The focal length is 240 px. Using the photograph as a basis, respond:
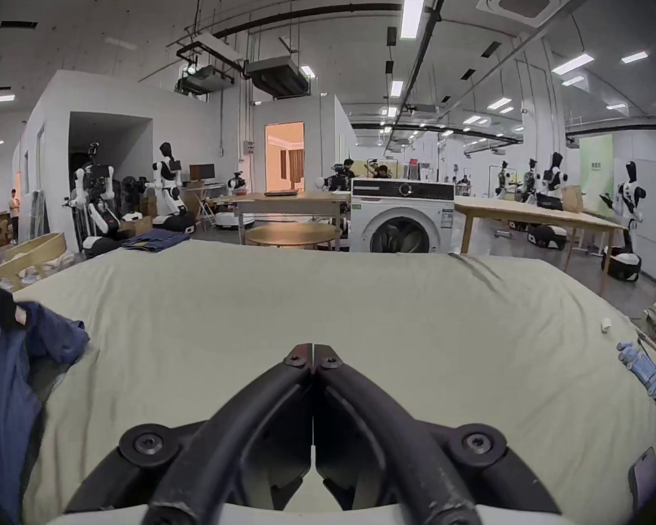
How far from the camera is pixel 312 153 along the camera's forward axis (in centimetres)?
578.5

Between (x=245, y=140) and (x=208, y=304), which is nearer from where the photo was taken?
(x=208, y=304)

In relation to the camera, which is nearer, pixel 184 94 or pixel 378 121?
pixel 184 94

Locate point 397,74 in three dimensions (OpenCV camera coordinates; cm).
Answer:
(269.3, -676.5, 665.0)

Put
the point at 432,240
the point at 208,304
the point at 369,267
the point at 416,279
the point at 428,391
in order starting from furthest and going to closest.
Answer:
the point at 432,240, the point at 369,267, the point at 416,279, the point at 208,304, the point at 428,391

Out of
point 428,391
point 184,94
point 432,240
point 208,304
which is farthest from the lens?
point 184,94

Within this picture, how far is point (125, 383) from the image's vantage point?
24.7 centimetres

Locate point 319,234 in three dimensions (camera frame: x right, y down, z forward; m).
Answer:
(-0.060, -0.201, 1.727)

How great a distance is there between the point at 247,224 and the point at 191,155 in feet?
8.854

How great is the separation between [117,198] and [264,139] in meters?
4.069

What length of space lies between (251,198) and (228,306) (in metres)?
1.109

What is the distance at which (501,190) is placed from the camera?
4.910 meters

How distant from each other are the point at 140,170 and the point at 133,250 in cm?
463.6

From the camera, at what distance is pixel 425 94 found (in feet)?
22.373

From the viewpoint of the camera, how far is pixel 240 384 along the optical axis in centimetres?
30.4

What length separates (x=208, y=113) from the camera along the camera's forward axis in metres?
4.804

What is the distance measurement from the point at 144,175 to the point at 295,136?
4.203 meters

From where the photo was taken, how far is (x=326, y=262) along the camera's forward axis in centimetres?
80.8

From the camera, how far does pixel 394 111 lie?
23.220ft

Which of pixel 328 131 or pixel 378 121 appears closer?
pixel 328 131

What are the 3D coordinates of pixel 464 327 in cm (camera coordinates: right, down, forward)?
(27.9, 13.6, 42.9)

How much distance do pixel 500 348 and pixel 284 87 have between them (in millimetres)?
6171

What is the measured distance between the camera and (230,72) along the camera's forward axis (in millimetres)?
4380
